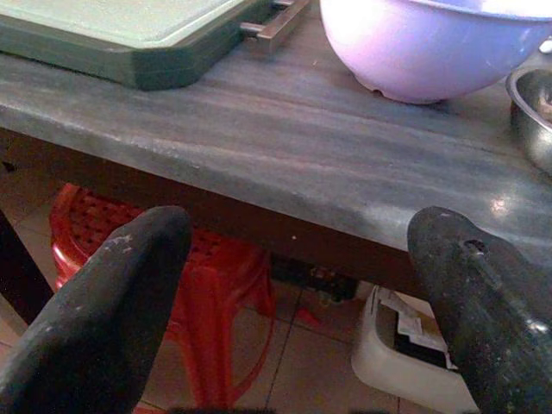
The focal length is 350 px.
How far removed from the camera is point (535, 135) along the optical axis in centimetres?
17.8

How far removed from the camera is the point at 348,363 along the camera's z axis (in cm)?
80.1

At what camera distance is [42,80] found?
19.8 cm

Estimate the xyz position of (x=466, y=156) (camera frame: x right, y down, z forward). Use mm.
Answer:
(108, -29, 201)

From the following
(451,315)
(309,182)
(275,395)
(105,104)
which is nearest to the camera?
(451,315)

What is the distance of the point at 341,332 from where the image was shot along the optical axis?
2.779 feet

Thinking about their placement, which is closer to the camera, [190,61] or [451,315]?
[451,315]

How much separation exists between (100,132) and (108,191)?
4.4 centimetres

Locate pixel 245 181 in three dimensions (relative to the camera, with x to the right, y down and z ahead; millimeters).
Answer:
(-16, -12, 168)

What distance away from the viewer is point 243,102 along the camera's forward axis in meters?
0.21

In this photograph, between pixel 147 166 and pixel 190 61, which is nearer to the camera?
pixel 147 166

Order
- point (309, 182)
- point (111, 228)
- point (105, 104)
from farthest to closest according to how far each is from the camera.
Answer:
point (111, 228) > point (105, 104) > point (309, 182)

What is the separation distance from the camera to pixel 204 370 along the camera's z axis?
562mm

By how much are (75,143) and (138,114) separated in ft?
0.12

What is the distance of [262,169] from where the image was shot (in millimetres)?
170

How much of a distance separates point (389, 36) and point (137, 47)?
137 millimetres

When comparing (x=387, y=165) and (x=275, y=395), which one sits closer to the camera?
(x=387, y=165)

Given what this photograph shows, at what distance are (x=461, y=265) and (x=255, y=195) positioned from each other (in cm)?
11.0

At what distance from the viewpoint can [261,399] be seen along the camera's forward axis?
73.2cm

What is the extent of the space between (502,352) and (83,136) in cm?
19.2

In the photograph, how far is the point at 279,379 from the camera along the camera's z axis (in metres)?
0.77

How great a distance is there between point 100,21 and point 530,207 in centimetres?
26.9

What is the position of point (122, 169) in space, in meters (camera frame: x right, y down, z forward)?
(-0.084, -0.020, 0.189)
